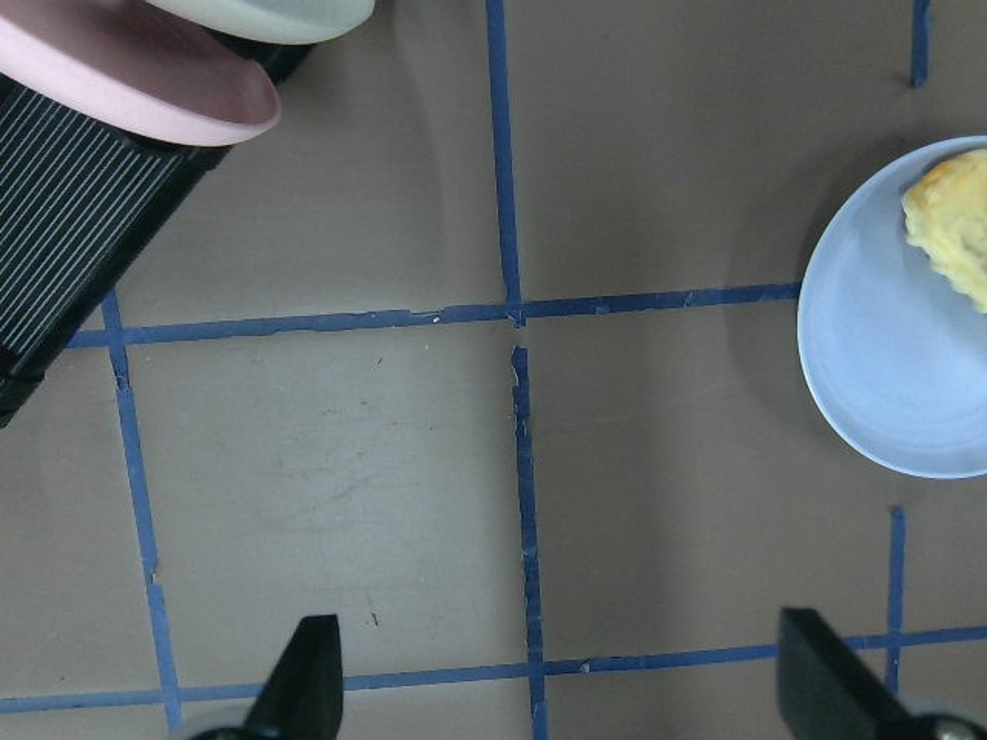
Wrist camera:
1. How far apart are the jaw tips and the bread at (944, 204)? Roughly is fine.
I estimate 0.36 metres.
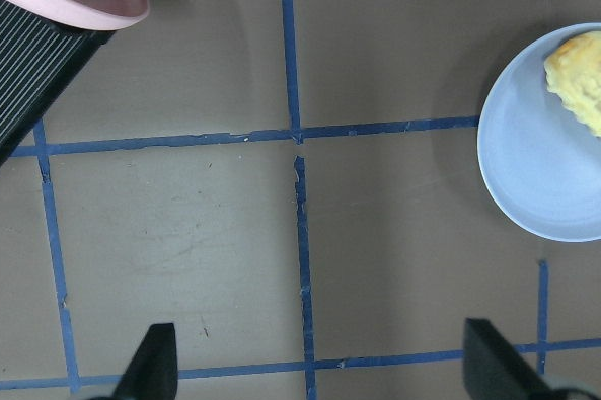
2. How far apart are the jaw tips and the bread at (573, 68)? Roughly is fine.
I estimate 0.37 metres.
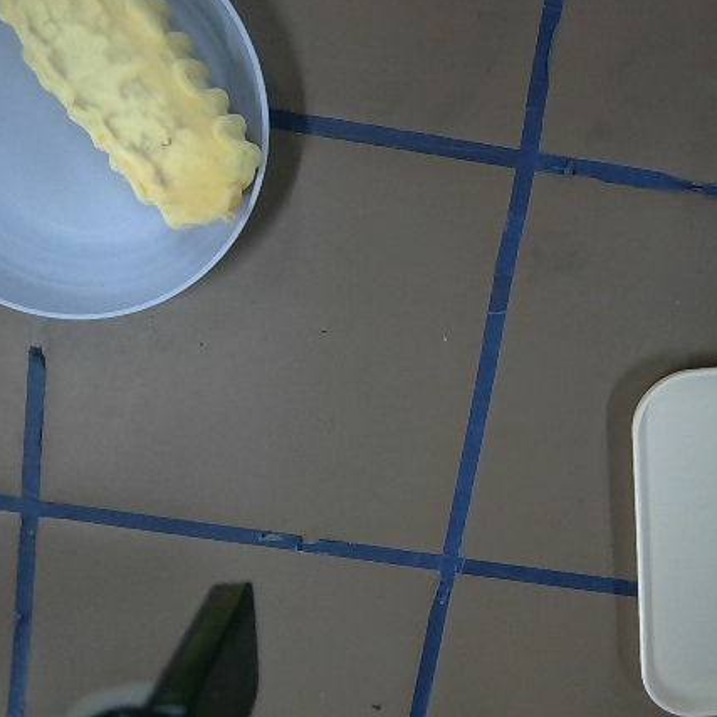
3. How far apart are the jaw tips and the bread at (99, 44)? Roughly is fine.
I estimate 0.30 metres.
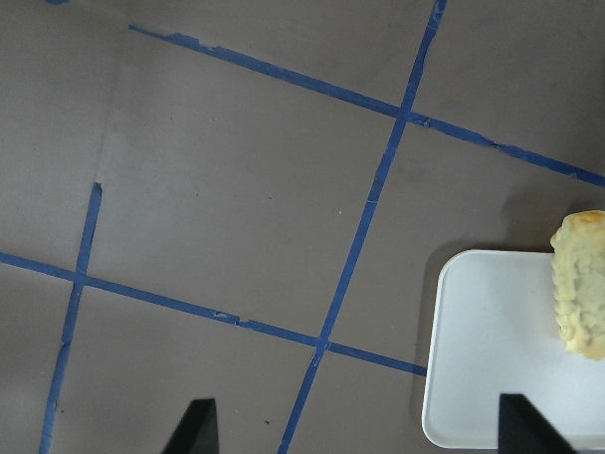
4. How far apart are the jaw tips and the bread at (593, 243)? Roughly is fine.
I estimate 0.34 metres.
